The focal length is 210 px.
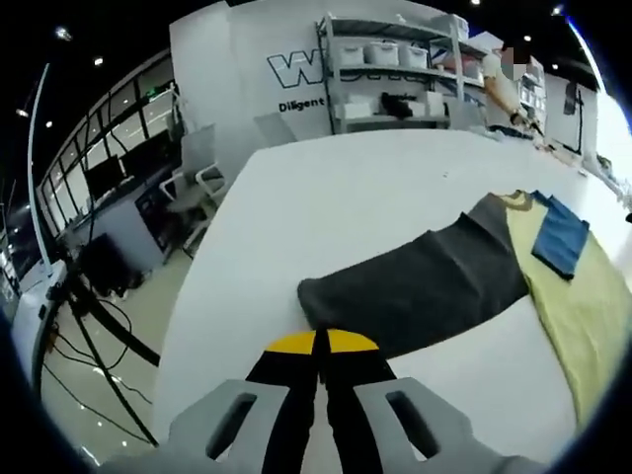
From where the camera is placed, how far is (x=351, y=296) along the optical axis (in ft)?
0.607

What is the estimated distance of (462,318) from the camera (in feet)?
0.472

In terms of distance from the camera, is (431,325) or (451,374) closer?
(451,374)

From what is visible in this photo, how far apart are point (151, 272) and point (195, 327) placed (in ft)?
6.396

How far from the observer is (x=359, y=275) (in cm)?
20.6

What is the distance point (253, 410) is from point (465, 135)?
117.8cm

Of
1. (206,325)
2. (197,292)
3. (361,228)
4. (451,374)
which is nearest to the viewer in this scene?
(451,374)

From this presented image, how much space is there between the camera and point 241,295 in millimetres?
212

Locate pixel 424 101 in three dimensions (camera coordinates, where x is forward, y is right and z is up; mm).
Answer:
(1839, 1195, 1568)

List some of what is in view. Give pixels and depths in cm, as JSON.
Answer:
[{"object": "dark grey sleeve", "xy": [421, 287], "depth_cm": 17.6}, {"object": "white table", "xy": [336, 188], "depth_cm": 39.0}]

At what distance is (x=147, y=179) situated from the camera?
131.7 cm

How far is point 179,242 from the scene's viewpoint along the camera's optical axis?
173.5 centimetres

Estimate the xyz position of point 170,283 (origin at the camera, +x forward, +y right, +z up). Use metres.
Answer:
(1.335, -1.208, -0.380)

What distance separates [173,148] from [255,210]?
7.024 ft

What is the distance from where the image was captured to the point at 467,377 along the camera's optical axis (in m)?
0.103

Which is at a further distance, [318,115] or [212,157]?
[318,115]

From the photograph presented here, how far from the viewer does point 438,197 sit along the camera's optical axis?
0.314 m

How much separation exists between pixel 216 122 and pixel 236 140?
0.326 meters
